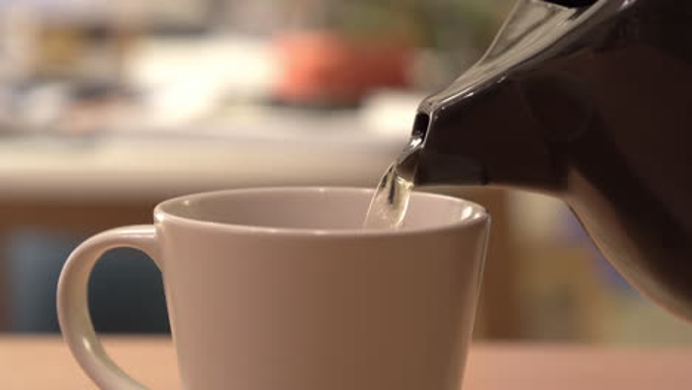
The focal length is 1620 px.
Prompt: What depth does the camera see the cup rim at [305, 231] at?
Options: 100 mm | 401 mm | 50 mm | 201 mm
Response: 401 mm

